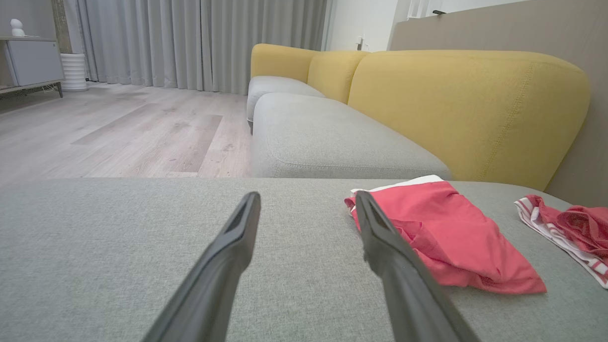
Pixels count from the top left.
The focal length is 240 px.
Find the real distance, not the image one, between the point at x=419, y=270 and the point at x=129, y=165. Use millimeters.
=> They're about 1403 millimeters apart.
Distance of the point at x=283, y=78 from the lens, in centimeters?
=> Roughly 245.7 centimeters from the viewpoint.
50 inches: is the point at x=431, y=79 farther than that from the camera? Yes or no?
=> no
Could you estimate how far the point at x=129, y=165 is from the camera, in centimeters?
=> Approximately 116.2 centimeters.
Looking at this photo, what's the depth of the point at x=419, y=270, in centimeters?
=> It's about 6.6 centimeters away.
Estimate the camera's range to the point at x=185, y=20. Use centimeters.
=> I'd say 300.5 centimeters.
